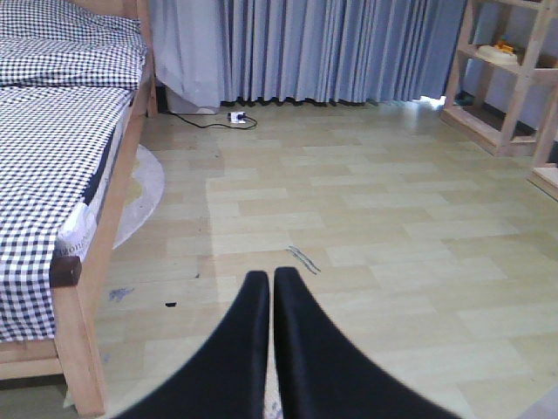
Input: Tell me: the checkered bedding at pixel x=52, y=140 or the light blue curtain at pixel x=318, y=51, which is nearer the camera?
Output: The checkered bedding.
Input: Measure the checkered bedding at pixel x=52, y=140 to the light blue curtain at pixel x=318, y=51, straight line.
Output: About 85.2 inches.
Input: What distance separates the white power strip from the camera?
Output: About 110.7 inches.
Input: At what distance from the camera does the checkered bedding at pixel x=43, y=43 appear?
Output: About 74.2 inches.
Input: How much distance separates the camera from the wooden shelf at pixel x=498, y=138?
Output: About 100.2 inches.
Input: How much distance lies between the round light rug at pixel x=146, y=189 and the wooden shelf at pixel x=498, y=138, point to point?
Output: About 78.8 inches.
